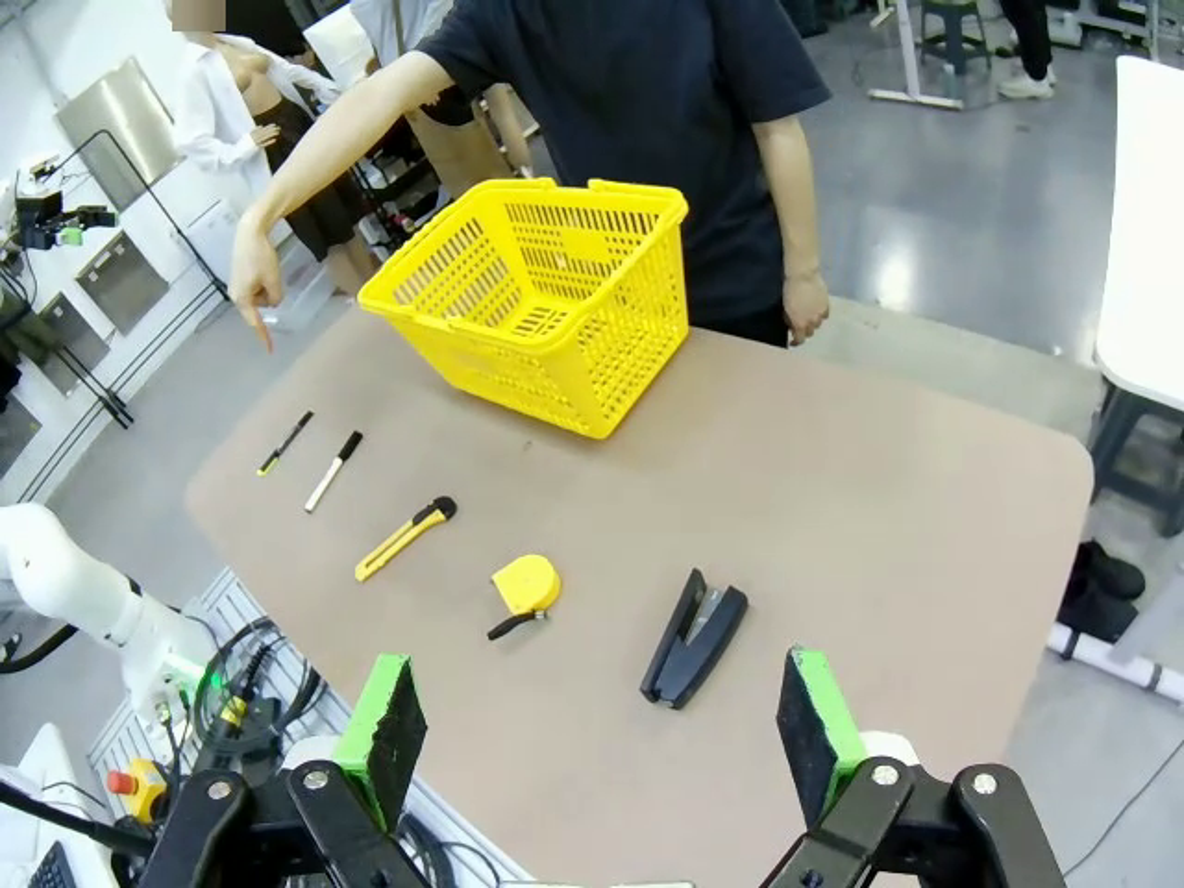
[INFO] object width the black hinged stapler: 0.048 meters
